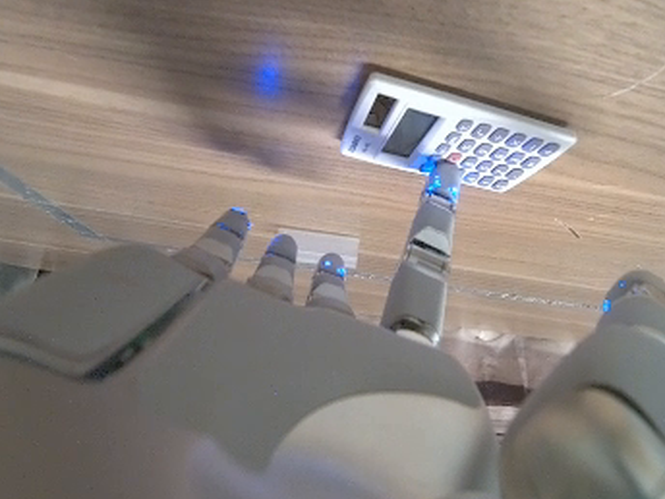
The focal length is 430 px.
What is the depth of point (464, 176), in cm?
19.5
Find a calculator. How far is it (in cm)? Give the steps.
Pixel: (416, 124)
Endpoints: (352, 111), (545, 164)
Size in pixels = sqrt((545 - 352)^2 + (164 - 111)^2) = 200 px
True size ≈ 8.3 cm
Depth = focal length * true size / size in pixels = 430 * 8.3 / 200 = 17.8 cm
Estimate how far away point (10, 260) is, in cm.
56.5
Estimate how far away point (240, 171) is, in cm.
24.1
